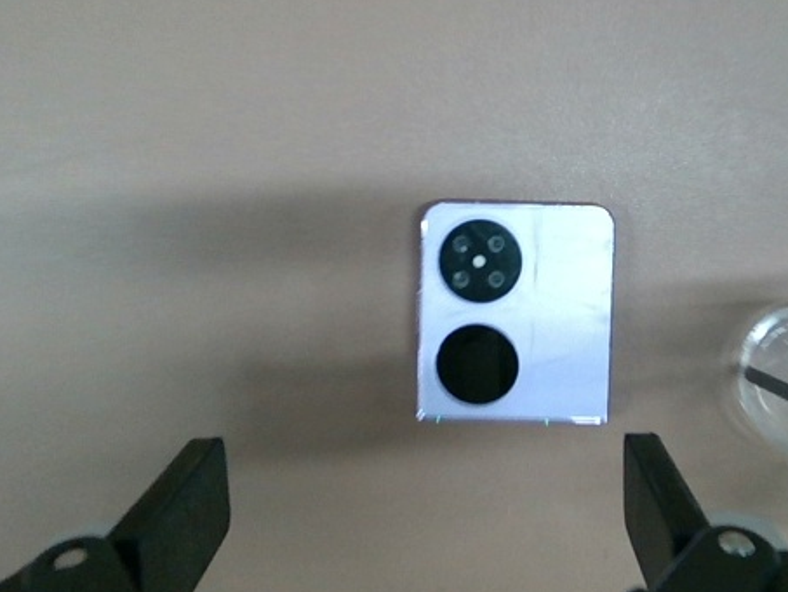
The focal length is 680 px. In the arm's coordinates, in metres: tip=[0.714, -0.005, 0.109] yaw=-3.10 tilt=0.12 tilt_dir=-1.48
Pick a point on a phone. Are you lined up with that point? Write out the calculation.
Phone: pixel (517, 316)
Where the gripper would land: (442, 352)
Error right in the image ≈ 0.031 m
Error up in the image ≈ 0.014 m
Image right, in the arm's axes = (cos(yaw), sin(yaw)) = (cos(-3.10), sin(-3.10)) = (-0.999, -0.042)
Image up, in the arm's axes = (-sin(yaw), cos(yaw)) = (0.042, -0.999)
Move = error right × image right + error up × image up = 0.031 × (-0.999, -0.042) + 0.014 × (0.042, -0.999) = (-0.030, -0.015) m
Goal = tip + move = (0.714, -0.005) + (-0.030, -0.015) = (0.684, -0.020) m
Length of the move = √((-0.030)² + (-0.015)²) = 0.034 m
Lined up (within 0.02 m)? 0.034 ≥ 0.02, so no
